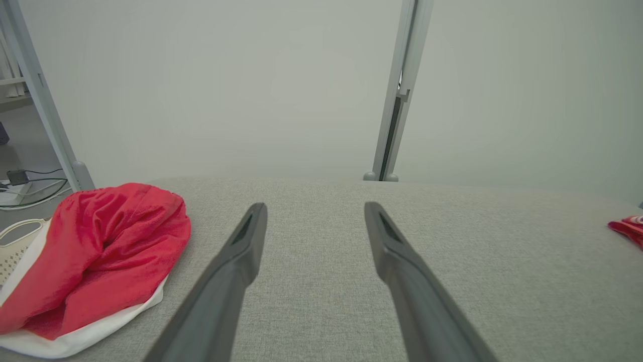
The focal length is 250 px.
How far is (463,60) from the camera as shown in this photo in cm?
64.5

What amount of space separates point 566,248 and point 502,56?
0.56 metres

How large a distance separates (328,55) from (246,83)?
0.23m

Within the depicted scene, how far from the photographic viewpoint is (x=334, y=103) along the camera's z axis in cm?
70.6

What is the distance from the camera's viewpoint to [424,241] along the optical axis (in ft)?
1.05

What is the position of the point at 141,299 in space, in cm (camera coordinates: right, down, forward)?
(-16.2, 9.5, 21.4)

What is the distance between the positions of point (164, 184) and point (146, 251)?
24.8 cm

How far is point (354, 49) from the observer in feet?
2.09

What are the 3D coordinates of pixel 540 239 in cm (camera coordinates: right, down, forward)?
(31.0, 6.5, 34.0)

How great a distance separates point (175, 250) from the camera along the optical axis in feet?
0.84

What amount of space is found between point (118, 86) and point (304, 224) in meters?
0.71

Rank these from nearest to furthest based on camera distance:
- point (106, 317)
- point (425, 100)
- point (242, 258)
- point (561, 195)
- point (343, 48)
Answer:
1. point (242, 258)
2. point (106, 317)
3. point (561, 195)
4. point (343, 48)
5. point (425, 100)

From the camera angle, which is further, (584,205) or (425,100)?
(425,100)

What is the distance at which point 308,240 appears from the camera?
1.023ft

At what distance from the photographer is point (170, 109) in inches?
27.33

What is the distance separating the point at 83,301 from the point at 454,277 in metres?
0.35

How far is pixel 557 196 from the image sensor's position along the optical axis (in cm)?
49.2

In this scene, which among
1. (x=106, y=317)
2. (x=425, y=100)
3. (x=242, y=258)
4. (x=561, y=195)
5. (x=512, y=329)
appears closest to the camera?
(x=242, y=258)

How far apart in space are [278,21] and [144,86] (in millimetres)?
406

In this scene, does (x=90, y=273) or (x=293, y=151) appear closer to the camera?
(x=90, y=273)

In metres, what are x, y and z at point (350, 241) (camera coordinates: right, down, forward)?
(0.036, 0.061, 0.312)

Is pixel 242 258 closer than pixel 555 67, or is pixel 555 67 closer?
pixel 242 258

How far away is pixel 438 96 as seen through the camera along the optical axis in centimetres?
69.3
